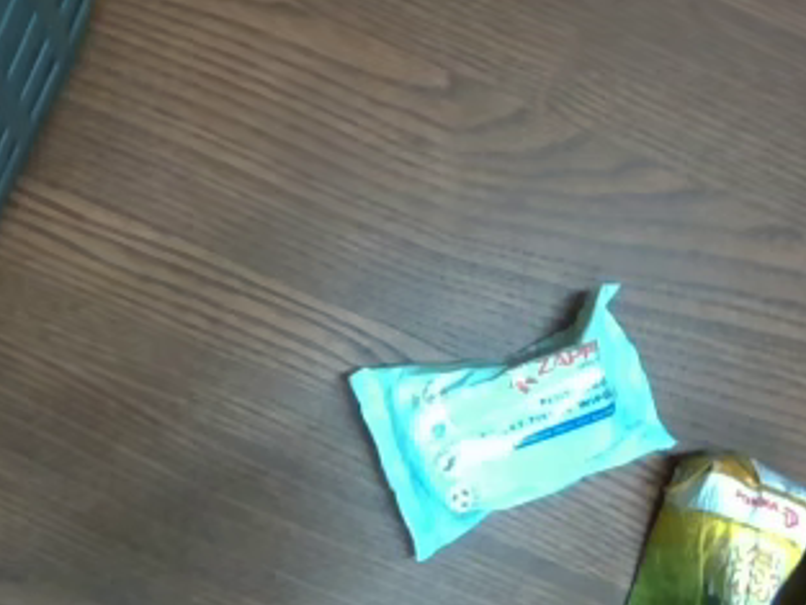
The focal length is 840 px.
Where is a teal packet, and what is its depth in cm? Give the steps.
Location: (493, 433)
Opposite edges: (384, 468), (643, 373)
Apparent size = sqrt((643 - 384)^2 + (468 - 373)^2) = 276 px
Real size: about 12.1 cm
Depth = focal length * real size / apparent size = 840 * 12.1 / 276 = 36.8 cm
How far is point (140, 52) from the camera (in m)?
0.374
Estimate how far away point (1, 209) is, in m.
0.346
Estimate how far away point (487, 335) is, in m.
0.382
